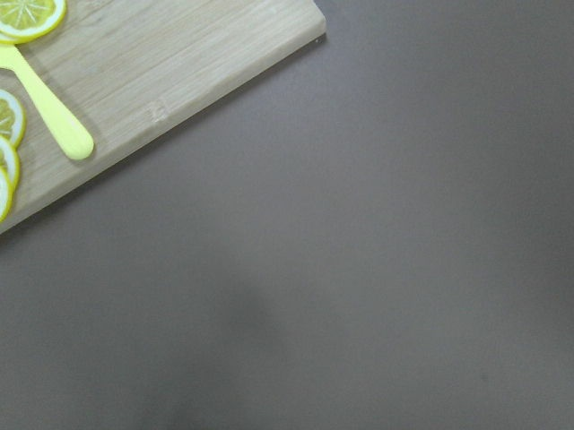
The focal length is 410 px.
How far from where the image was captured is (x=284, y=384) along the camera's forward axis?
28.6 centimetres

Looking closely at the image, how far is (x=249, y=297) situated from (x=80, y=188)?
15.6cm

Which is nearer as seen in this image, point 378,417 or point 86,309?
point 378,417

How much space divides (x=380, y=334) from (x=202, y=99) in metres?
0.214

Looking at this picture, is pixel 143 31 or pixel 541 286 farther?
pixel 143 31

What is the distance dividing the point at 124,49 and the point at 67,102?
0.192 feet

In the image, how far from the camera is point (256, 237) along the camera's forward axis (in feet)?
0.997

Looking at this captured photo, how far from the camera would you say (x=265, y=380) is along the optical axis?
0.288 metres

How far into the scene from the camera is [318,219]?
0.303 metres

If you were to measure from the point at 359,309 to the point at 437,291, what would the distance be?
0.183ft

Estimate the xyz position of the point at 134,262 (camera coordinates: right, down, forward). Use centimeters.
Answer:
(-11.3, 3.7, 30.7)

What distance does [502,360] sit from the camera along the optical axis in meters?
0.280

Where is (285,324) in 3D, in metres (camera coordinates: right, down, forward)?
(-0.002, 0.079, 0.293)

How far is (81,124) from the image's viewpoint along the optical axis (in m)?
0.307

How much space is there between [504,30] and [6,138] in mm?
382

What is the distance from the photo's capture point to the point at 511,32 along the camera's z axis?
1.036ft

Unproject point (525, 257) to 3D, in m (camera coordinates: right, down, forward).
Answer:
(0.166, 0.031, 0.289)

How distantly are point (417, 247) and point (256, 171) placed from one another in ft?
0.425

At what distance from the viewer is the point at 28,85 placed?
309 millimetres

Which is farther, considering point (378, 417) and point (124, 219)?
point (124, 219)

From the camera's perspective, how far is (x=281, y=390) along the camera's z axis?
0.939 feet
